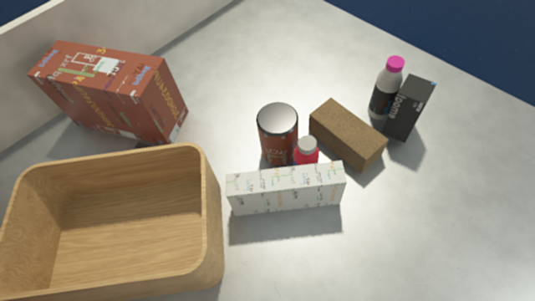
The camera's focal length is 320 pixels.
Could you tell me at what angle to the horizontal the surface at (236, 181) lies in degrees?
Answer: 0
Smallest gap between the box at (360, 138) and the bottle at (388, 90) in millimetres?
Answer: 56
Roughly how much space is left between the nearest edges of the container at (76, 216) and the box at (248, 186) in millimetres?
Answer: 23
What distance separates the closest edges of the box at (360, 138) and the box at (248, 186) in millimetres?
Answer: 48
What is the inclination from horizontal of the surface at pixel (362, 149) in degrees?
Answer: 1
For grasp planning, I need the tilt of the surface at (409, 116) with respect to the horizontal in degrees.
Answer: 90
